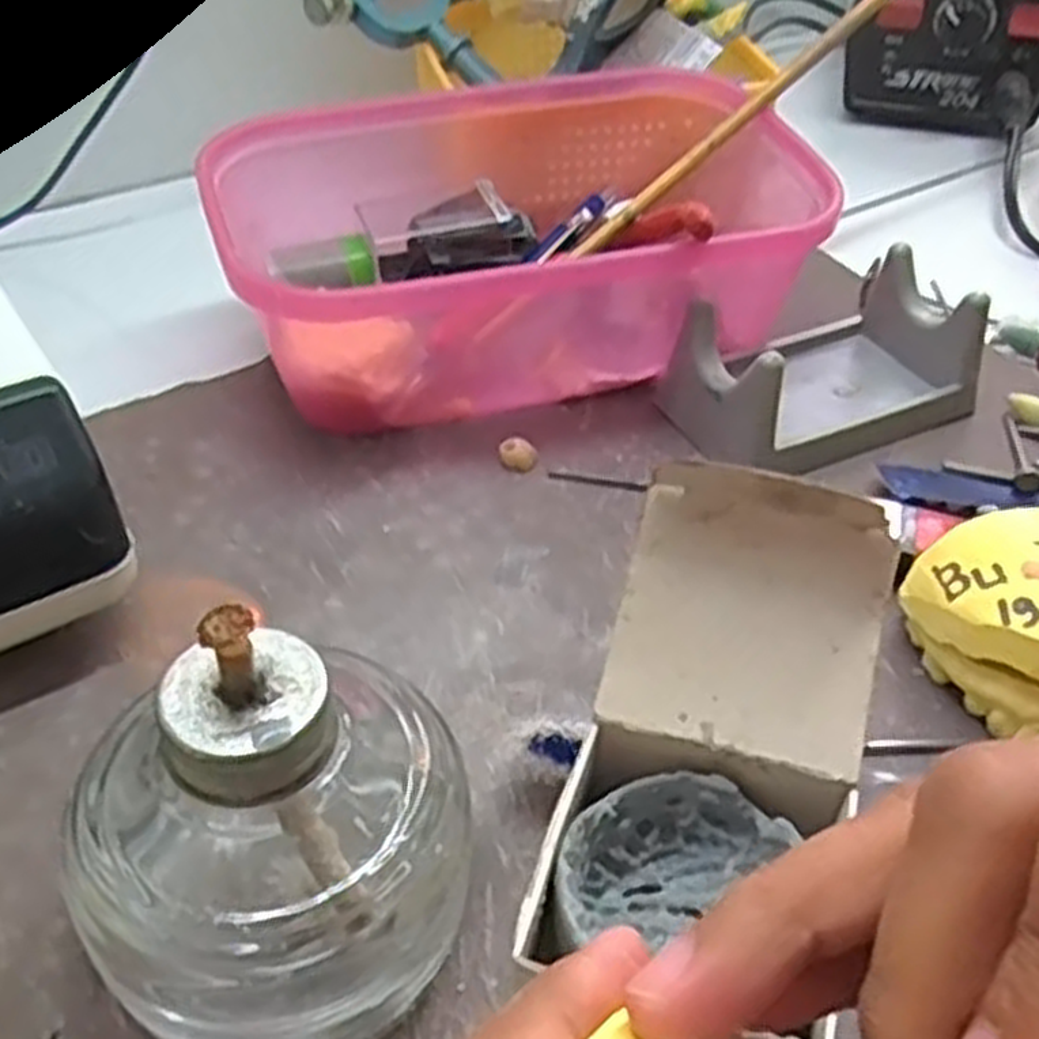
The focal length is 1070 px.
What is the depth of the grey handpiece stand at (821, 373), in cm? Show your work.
Opposite edges: (655, 402), (988, 307)
Real size ≈ 11.4 cm
Size in pixels = √((988 − 655)² + (402 − 307)²) = 346 px
Distance from the camera = focal length × real size ÷ size in pixels = 1070 × 11.4 ÷ 346 = 35.3 cm
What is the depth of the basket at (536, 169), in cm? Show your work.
Opposite edges: (227, 281), (842, 197)
Real size ≈ 21.3 cm
Size in pixels = √((842 − 227)² + (281 − 197)²) = 621 px
Distance from the camera = focal length × real size ÷ size in pixels = 1070 × 21.3 ÷ 621 = 36.7 cm
